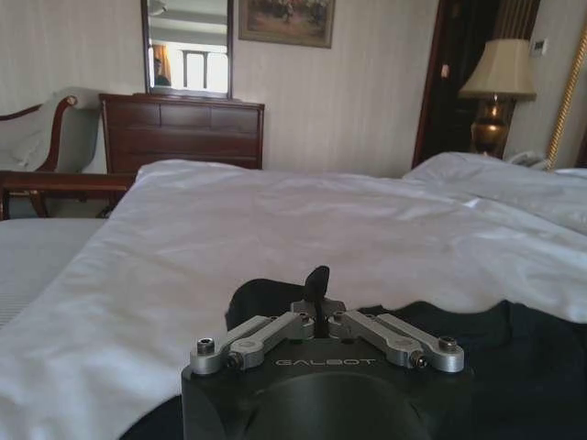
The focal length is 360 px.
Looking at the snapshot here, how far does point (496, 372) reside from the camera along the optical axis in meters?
0.358

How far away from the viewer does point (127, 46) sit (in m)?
2.845

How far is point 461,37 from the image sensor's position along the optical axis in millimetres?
3170

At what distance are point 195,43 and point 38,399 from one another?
10.235 feet

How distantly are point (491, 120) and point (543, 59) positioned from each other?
17.50 inches

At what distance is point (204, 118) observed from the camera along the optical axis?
8.816 feet

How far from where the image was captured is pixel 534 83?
2.210m

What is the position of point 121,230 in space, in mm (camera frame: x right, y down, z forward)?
(-328, 10, 680)

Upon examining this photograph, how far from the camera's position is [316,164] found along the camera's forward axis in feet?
11.316

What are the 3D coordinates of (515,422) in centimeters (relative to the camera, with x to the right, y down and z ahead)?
(18.7, 16.8, 30.7)

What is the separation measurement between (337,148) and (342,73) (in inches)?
25.95

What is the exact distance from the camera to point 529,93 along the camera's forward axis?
81.82 inches

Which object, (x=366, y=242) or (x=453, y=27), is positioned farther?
(x=453, y=27)

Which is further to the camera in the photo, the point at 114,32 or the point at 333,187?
the point at 114,32

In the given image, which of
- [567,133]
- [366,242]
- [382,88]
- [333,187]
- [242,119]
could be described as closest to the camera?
[366,242]

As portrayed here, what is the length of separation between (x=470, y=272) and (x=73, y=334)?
55.4 centimetres

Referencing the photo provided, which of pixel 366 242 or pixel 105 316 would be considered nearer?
pixel 105 316

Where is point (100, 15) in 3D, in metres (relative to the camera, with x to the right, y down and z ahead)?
(-1.494, -1.610, 2.745)

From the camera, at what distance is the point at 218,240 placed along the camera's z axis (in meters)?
0.629

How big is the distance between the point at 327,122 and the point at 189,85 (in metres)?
1.250

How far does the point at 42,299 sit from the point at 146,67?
2.928 m

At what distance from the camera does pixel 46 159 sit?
2.313m

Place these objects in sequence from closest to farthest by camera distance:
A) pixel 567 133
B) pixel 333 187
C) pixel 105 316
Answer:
pixel 105 316 < pixel 333 187 < pixel 567 133
